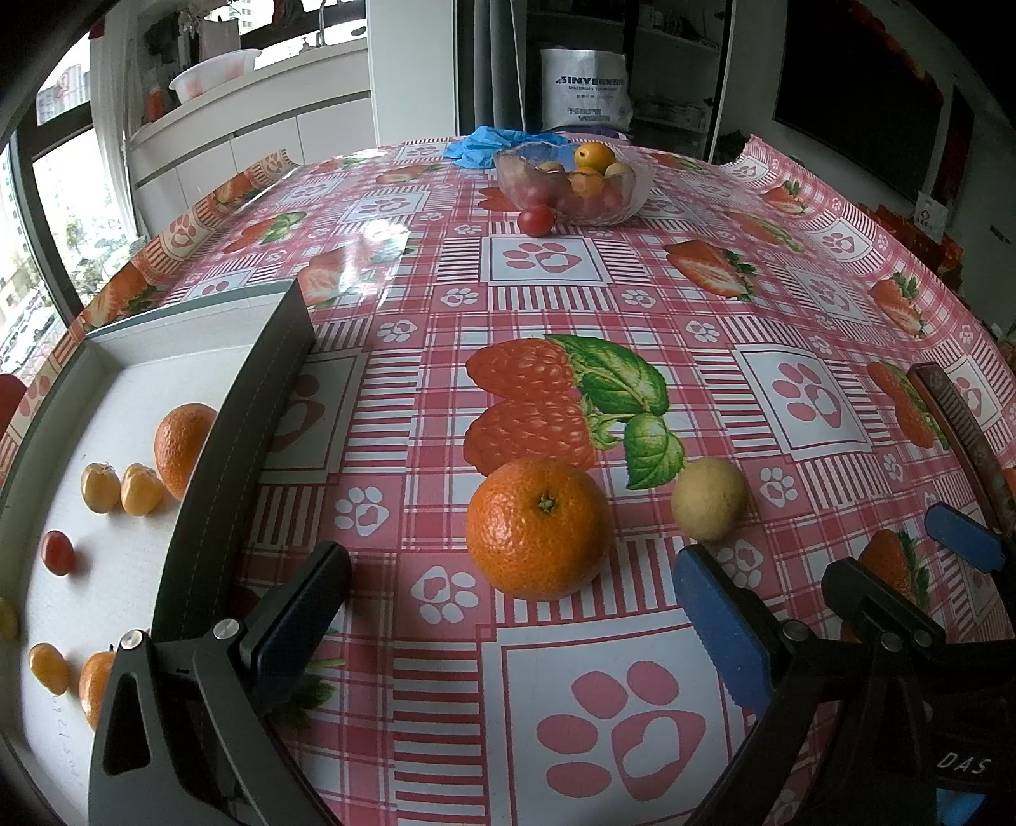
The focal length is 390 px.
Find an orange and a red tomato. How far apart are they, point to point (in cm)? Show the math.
Orange: pixel (538, 517), depth ≈ 8.9 cm
Red tomato: pixel (538, 219), depth ≈ 23.5 cm
Offset in the image plane ≈ 16.4 cm
Depth offset = 23.5 − 8.9 = 14.6 cm
Straight-line distance = √(offset in the image plane² + depth offset²) = √(16.4² + 14.6²) = 22.0 cm
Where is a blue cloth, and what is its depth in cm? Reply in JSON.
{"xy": [470, 153], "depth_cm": 36.6}
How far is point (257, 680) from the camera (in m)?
0.052
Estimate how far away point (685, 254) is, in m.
0.242
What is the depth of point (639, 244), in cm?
24.8
